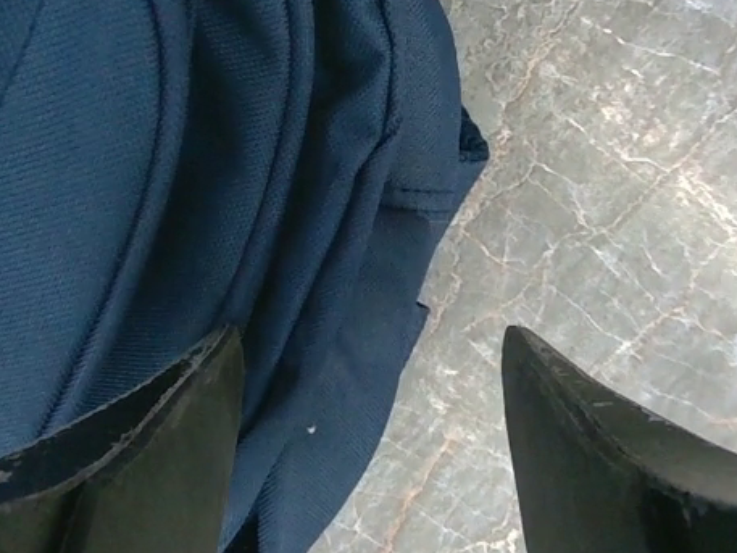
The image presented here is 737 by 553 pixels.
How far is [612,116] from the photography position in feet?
0.652

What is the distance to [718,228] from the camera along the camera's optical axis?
206 mm

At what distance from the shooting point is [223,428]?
0.129m

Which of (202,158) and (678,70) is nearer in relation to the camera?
(202,158)

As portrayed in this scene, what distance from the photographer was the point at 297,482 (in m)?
0.171

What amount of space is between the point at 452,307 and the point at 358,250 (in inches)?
2.94

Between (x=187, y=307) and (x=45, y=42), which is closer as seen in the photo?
(x=45, y=42)

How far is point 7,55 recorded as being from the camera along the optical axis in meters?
0.113

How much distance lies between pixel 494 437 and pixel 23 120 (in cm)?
17.0

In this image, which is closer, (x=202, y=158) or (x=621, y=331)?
(x=202, y=158)

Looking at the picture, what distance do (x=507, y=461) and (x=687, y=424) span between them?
60mm

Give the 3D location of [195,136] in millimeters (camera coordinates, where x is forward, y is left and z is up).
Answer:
(132, 33, 27)

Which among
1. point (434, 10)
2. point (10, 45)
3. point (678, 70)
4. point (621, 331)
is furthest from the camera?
point (621, 331)

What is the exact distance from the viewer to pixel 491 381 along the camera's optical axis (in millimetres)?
225

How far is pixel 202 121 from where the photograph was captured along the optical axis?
5.17 inches

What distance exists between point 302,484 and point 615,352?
10.9 centimetres

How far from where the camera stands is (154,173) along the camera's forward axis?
0.407 ft

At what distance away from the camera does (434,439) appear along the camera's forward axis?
232mm

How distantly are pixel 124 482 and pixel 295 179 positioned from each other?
0.251 feet

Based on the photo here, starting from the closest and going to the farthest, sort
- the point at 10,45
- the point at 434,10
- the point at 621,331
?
the point at 10,45 < the point at 434,10 < the point at 621,331

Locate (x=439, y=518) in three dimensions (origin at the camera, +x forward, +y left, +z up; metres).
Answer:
(0.240, -0.024, -0.083)

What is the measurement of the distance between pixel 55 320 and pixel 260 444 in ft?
0.169

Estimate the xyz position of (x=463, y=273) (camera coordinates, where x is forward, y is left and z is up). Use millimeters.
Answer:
(214, -29, 1)
